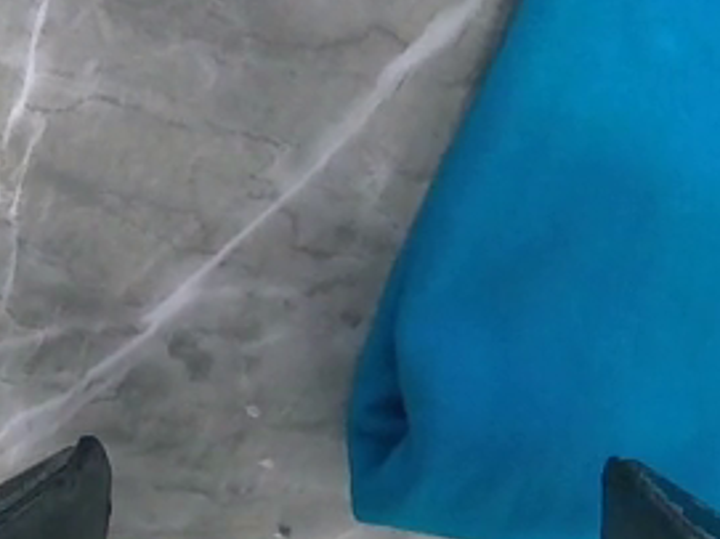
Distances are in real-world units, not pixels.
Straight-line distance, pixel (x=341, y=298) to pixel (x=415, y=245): 1.4 cm.
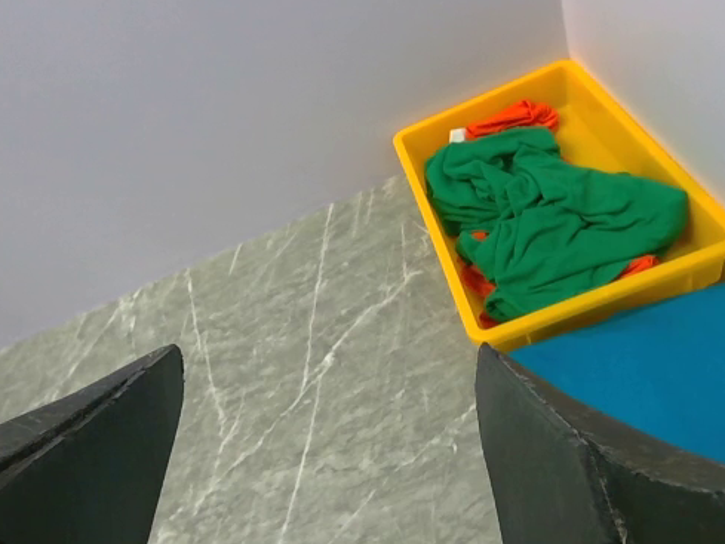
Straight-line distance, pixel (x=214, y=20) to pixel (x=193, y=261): 36.2 cm.
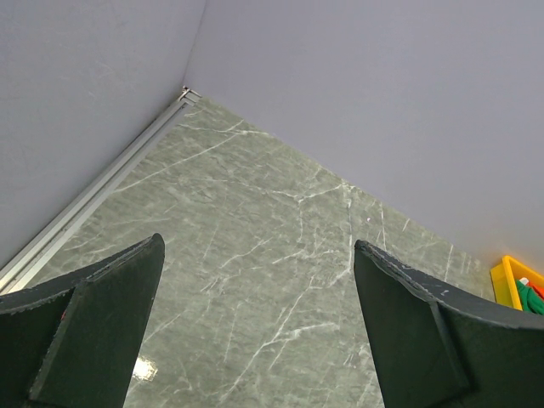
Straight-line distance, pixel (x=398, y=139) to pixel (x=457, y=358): 75.8 cm.
